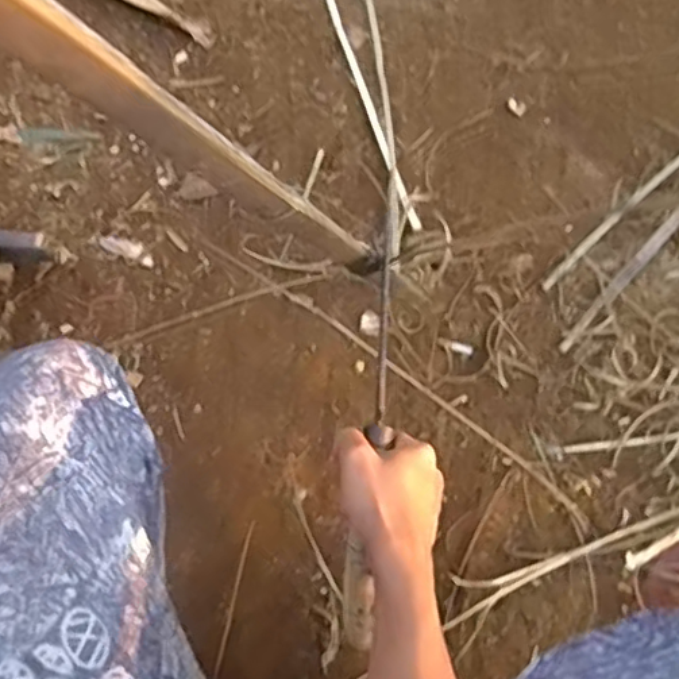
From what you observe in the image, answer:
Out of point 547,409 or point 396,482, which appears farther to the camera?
point 547,409

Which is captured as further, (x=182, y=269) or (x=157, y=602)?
(x=182, y=269)

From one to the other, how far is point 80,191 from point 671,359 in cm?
80.8

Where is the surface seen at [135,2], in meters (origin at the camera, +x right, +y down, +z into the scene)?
(-0.309, -0.515, 1.175)

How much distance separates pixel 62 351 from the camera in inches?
25.67

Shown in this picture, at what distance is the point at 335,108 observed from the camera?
3.496 feet

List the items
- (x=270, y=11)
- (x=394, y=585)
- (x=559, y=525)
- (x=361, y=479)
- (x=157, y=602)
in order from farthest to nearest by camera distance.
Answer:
1. (x=270, y=11)
2. (x=559, y=525)
3. (x=157, y=602)
4. (x=361, y=479)
5. (x=394, y=585)

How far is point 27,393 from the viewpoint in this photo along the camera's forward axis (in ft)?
2.044

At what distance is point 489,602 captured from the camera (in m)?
0.789

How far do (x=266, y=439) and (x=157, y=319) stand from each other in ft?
0.735

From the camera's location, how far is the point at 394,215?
3.214 feet

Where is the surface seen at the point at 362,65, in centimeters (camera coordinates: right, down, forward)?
(3.4, -39.4, 108.9)

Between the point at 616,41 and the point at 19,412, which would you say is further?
the point at 616,41

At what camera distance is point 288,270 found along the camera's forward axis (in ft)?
3.190

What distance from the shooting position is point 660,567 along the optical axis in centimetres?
77.7

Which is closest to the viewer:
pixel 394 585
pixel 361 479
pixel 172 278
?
pixel 394 585

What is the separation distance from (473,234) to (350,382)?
25.6 centimetres

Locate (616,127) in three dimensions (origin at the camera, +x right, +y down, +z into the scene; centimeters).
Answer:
(38.7, -29.6, 103.5)

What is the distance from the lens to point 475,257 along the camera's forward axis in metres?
0.957

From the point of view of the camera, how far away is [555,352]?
2.952 ft

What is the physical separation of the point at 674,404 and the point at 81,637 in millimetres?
662

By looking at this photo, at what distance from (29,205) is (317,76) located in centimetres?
43.9

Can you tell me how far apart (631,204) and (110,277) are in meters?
0.690
